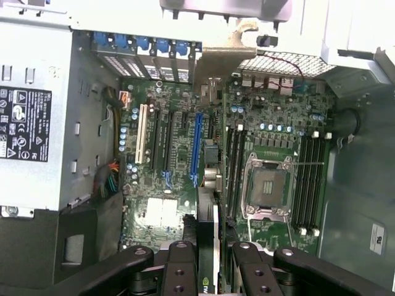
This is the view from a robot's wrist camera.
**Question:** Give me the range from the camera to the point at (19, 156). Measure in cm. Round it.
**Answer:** Maybe 22 cm.

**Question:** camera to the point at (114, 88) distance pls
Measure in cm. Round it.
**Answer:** Approximately 34 cm.

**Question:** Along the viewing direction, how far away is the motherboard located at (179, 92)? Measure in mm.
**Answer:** Close to 361 mm.

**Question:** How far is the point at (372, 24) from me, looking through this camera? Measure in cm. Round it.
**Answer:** Estimated at 39 cm.

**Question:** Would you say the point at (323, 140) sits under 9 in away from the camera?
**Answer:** No.

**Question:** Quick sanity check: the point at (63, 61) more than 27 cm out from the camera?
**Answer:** No.

